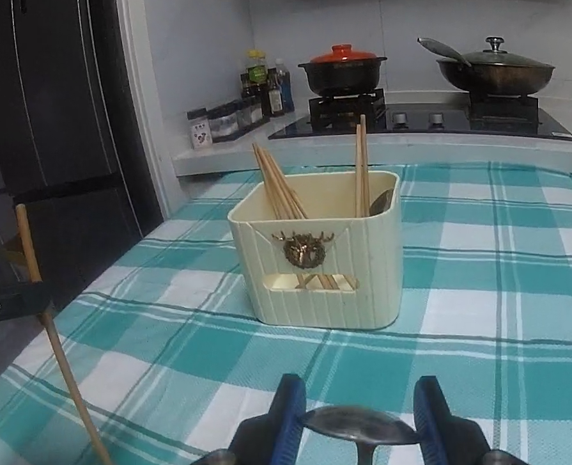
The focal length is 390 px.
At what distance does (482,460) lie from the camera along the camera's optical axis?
6.5 centimetres

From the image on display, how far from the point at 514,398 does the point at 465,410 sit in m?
0.044

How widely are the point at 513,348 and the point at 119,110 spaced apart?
100.0 cm

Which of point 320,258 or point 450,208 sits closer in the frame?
point 320,258

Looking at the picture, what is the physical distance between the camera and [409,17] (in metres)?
1.126

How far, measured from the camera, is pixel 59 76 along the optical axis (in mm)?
988

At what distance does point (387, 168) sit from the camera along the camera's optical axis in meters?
0.783

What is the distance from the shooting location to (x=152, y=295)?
1.710 ft

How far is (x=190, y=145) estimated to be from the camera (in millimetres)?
1084

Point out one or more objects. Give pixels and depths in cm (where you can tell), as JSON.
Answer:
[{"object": "red-lidded pot", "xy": [341, 69], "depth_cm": 97.9}, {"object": "metal spoon", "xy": [357, 426]}, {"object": "lidded wok", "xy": [495, 71], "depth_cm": 76.8}]

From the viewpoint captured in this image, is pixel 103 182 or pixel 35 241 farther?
pixel 35 241

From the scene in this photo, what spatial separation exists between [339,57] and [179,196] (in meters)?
0.566

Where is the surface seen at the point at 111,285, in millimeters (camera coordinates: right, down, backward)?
(-277, 74, -572)

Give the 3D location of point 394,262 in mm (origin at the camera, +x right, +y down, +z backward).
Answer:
(100, 28, -356)

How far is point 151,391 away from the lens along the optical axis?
1.170 ft

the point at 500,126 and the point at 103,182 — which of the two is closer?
the point at 500,126

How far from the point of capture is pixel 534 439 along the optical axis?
0.715 ft

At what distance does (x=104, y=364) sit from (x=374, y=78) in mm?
957
